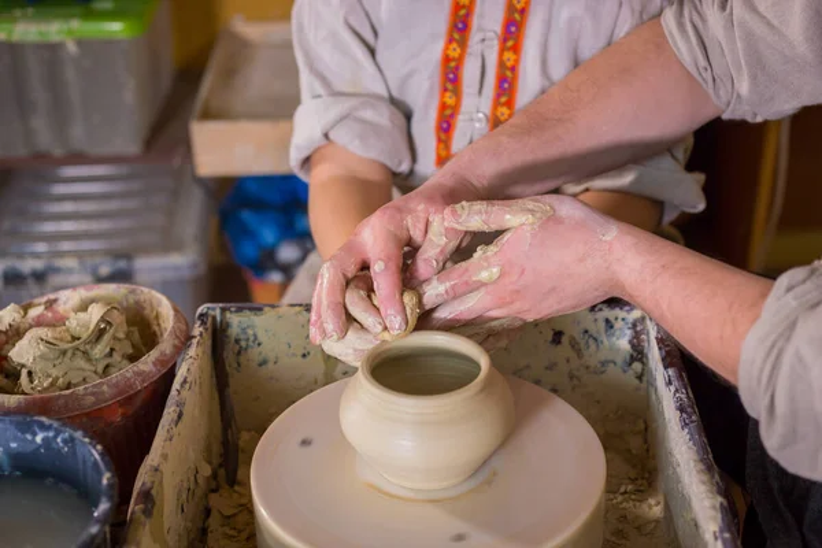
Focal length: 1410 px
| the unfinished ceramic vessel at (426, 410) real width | 13.5 cm. |
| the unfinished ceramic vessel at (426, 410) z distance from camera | 107.0 cm. |
